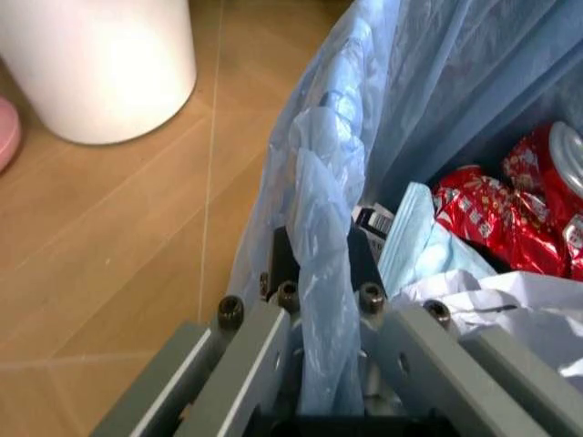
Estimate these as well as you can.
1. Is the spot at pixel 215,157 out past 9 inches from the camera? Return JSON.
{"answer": true}
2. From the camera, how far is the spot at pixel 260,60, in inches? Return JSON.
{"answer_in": 29.1}
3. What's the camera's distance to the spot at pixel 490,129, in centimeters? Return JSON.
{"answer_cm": 19.6}
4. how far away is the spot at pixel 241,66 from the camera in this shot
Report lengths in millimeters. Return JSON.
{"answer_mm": 722}
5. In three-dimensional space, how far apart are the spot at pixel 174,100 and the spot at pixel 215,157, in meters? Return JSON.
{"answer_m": 0.129}
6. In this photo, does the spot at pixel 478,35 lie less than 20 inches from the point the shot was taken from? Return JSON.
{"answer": true}
